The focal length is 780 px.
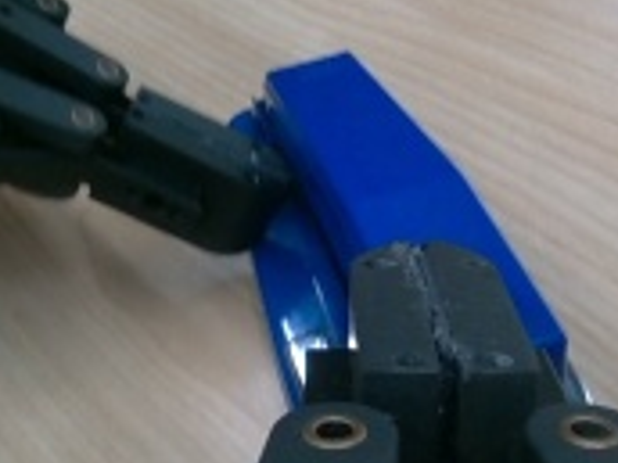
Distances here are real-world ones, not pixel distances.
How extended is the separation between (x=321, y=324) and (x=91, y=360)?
0.189 feet

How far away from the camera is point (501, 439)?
0.250 ft

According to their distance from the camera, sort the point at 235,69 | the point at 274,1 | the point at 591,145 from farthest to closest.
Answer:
the point at 274,1
the point at 235,69
the point at 591,145

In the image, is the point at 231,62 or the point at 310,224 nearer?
the point at 310,224

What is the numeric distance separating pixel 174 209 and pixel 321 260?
1.34 inches

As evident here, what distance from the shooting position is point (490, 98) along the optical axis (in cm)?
23.3

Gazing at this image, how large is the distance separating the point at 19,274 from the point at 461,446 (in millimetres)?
158

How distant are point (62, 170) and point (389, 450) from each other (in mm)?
113

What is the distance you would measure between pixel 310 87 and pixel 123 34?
11.1 cm

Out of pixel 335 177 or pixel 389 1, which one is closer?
pixel 335 177

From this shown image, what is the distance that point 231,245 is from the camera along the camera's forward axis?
18.1cm

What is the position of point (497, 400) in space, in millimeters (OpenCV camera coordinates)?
(19, 17, 76)

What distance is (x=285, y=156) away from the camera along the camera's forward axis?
190 millimetres

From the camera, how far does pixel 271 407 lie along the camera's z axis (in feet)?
0.562

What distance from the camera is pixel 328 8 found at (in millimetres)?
273

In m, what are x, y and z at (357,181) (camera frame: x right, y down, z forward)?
(0.010, -0.010, 0.161)

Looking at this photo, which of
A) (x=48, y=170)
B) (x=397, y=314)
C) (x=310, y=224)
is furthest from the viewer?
(x=310, y=224)

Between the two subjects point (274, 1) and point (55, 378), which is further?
point (274, 1)

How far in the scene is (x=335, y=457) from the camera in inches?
2.61

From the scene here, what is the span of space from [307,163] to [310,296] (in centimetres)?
3.0

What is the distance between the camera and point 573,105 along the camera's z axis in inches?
8.94

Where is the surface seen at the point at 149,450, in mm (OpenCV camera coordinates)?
(-34, 47, 168)

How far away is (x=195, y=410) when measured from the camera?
173 millimetres
